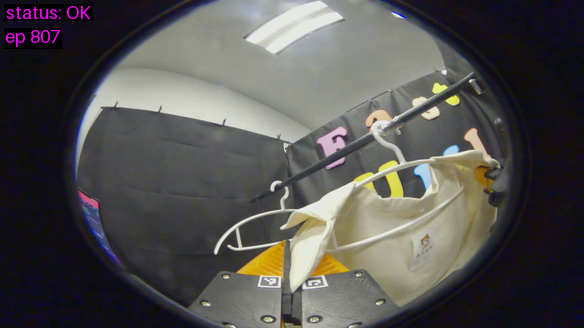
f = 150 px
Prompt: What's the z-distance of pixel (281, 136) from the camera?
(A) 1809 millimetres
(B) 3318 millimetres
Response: A

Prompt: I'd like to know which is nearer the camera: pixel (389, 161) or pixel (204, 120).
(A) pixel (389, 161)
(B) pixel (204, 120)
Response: A

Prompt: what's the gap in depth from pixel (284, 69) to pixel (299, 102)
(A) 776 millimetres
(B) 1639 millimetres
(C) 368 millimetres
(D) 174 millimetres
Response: A

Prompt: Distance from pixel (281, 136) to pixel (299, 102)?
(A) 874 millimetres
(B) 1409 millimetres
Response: B

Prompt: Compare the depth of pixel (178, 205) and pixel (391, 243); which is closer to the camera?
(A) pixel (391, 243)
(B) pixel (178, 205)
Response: A

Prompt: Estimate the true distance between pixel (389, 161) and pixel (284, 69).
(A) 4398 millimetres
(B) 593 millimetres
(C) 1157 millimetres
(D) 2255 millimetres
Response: D

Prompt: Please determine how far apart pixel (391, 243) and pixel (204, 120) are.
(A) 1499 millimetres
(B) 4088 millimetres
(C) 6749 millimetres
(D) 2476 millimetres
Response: A

